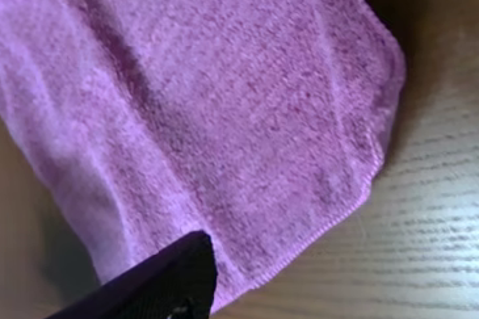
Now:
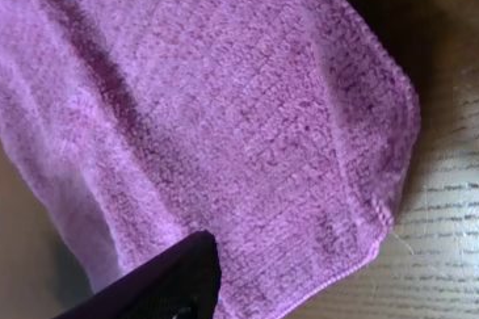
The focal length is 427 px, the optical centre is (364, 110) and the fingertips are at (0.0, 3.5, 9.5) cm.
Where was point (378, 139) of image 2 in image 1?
[370, 92]
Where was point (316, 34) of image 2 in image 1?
[321, 6]
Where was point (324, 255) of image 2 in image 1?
[322, 205]
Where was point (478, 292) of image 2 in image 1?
[454, 230]
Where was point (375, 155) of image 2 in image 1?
[368, 106]
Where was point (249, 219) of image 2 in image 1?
[253, 181]
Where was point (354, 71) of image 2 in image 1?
[352, 36]
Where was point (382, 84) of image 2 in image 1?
[375, 45]
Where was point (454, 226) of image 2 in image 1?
[433, 173]
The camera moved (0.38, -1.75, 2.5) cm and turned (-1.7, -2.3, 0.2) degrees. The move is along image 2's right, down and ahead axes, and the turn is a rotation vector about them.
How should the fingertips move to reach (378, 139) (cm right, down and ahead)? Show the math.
Same point in image 1: (370, 92)
Lens distortion: small
Corrected for the turn = (370, 92) rotated by (1.7, 2.3, -0.2) degrees = (387, 79)
Disparity in y = 79 - 139 = -60 px
Pixels from centre = 79 - 110 = -31 px
Depth = (focal length × move down - pixels from centre × move ahead) / disparity = (427 × (-1.75) - (-31) × 2.5) / (-60) = (-747.25 - (-77.5)) / (-60) = -669.75 / (-60) = 11.2 cm
Right of the camera = (x - centre x) × depth / focal length = (378 - 364) × 11.2 / 427 = 0.4 cm
Down from the camera = (y - centre y) × depth / focal length = (139 - 110) × 11.2 / 427 = 0.8 cm
Offset = (right, down, depth) - fingertips = (0.4, 0.8, 11.2) - (0.0, 3.5, 9.5) = (0.4, -2.7, 1.7) cm
Between the fingers? no
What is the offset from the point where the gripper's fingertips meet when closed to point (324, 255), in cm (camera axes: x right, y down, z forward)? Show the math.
Same point in image 1: (322, 205)
Lens distortion: small
Corrected for the turn = (322, 205) rotated by (1.7, 2.3, -0.2) degrees = (340, 192)
Disparity in y = 192 - 255 = -63 px
Pixels from centre = 192 - 110 = 82 px
Depth = (focal length × move down - pixels from centre × move ahead) / disparity = (427 × (-1.75) - 82 × 2.5) / (-63) = (-747.25 - 205) / (-63) = -952.25 / (-63) = 15.1 cm
Right of the camera = (x - centre x) × depth / focal length = (324 - 364) × 15.1 / 427 = -1.4 cm
Down from the camera = (y - centre y) × depth / focal length = (255 - 110) × 15.1 / 427 = 5.1 cm
Offset = (right, down, depth) - fingertips = (-1.4, 5.1, 15.1) - (0.0, 3.5, 9.5) = (-1.4, 1.6, 5.6) cm
Between the fingers? no
